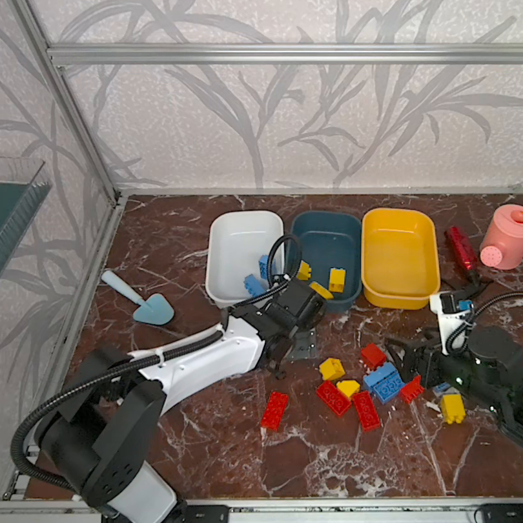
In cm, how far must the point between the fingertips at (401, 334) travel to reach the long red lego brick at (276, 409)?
26.9
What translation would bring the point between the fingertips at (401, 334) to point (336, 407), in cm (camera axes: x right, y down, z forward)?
-10.8, 14.4, 5.4
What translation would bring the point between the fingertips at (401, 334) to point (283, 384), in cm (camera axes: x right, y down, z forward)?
-20.8, 11.9, 10.6
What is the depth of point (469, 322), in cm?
69.0
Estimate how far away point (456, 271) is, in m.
1.067
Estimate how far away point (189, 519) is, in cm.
75.4
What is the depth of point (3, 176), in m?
0.883
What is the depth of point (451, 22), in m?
0.938
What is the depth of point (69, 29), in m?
0.937
